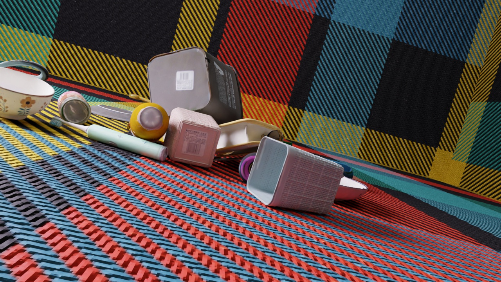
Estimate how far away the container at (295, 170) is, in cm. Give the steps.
Endpoints: (252, 166), (335, 196)
Real size ≈ 13.5 cm
Size in pixels = √((335 − 252)² + (196 − 166)²) = 88 px
Focal length ≈ 360 px
Depth = focal length × real size / size in pixels = 360 × 13.5 / 88 = 55.2 cm
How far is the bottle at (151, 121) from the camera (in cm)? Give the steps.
Endpoints: (129, 121), (168, 121)
Real size ≈ 7.2 cm
Size in pixels = 168 − 129 = 39 px
Depth = focal length × real size / size in pixels = 360 × 7.2 / 39 = 66.5 cm
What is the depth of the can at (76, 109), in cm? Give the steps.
Endpoints: (73, 91), (73, 123)
Real size ≈ 6.8 cm
Size in pixels = 123 − 91 = 32 px
Depth = focal length × real size / size in pixels = 360 × 6.8 / 32 = 76.5 cm
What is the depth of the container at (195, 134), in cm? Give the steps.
Endpoints: (166, 132), (216, 145)
Real size ≈ 9.9 cm
Size in pixels = √((216 − 166)² + (145 − 132)²) = 52 px
Depth = focal length × real size / size in pixels = 360 × 9.9 / 52 = 68.5 cm
